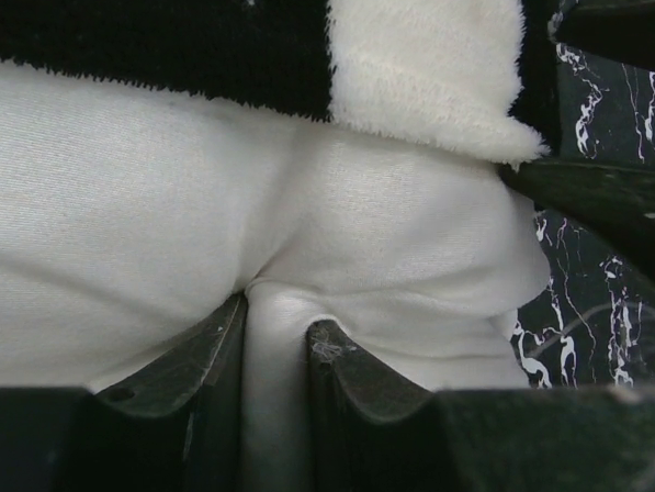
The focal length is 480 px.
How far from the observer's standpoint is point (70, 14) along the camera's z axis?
0.235 ft

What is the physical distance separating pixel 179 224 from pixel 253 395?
4.3cm

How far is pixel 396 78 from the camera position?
0.328 ft

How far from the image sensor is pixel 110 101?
0.270 ft

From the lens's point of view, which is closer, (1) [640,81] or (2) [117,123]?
(2) [117,123]

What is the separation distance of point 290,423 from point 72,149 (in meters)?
0.07

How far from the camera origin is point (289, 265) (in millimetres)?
116

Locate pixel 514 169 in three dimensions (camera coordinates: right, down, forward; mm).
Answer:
(49, -20, 131)

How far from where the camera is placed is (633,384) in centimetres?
46.4

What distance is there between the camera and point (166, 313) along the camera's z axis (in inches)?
4.16

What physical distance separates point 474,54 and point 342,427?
91mm

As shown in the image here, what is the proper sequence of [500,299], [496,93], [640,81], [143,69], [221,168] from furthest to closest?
[640,81] > [500,299] > [496,93] > [221,168] > [143,69]

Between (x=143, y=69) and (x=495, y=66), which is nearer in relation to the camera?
(x=143, y=69)

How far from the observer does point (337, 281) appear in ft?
0.38

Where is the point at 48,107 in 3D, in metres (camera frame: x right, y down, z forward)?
(-0.049, -0.024, 0.078)

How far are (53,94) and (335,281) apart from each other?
0.07m

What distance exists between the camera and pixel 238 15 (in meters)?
0.08

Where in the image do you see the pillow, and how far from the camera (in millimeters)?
(97, 237), 89 millimeters
